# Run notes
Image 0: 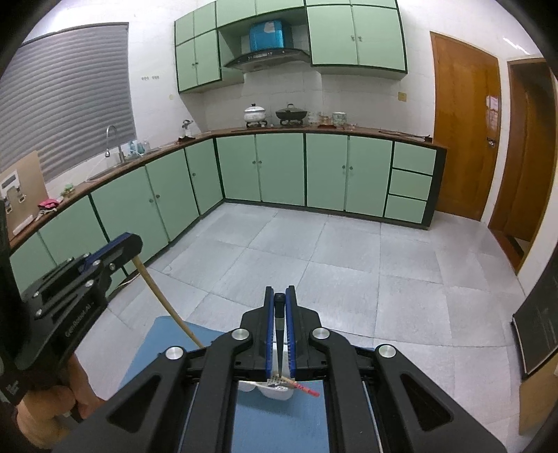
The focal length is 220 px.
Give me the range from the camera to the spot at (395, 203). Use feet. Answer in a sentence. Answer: Measured from the camera, the spot at (395, 203) is 5.4ft away.
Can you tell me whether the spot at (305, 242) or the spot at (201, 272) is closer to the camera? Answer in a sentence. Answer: Of the spot at (305, 242) and the spot at (201, 272), the camera is closer to the spot at (201, 272).
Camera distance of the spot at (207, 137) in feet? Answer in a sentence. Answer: The camera sees the spot at (207, 137) at a depth of 6.2ft.
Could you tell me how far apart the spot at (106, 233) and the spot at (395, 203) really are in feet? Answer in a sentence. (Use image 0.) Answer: A string stretched from the spot at (106, 233) to the spot at (395, 203) would measure 7.5ft.
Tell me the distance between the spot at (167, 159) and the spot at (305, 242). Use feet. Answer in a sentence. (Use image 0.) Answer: A straight line from the spot at (167, 159) to the spot at (305, 242) would be 4.3ft long.
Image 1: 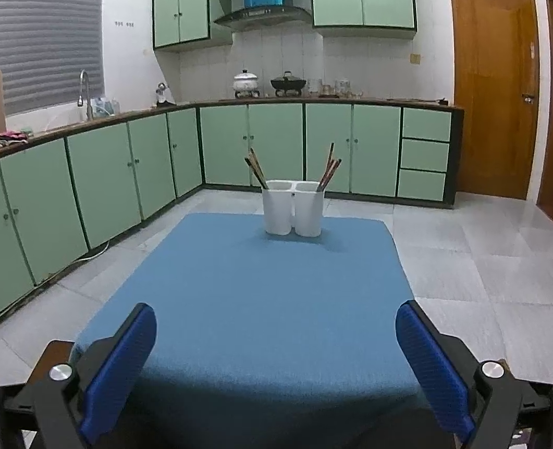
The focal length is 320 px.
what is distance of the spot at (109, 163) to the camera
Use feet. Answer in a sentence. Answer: In camera coordinates, the spot at (109, 163) has a depth of 5.7ft.
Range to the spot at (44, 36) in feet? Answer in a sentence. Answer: Seen from the camera, the spot at (44, 36) lies at a depth of 4.9ft.
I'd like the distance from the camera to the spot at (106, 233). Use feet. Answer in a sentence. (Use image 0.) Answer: The camera sees the spot at (106, 233) at a depth of 3.6ft.
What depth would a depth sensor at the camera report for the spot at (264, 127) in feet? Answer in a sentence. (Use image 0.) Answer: Looking through the camera, the spot at (264, 127) is about 6.2ft away.
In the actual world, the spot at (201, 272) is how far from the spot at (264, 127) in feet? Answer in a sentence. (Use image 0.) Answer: The distance from the spot at (201, 272) to the spot at (264, 127) is 4.8ft.
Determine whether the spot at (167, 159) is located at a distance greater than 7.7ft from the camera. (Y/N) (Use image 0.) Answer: N
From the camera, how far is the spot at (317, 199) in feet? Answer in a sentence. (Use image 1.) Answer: The spot at (317, 199) sits 2.5ft from the camera.
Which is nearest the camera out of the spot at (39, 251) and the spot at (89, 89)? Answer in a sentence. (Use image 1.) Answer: Between the spot at (39, 251) and the spot at (89, 89), the lens is nearest to the spot at (39, 251).
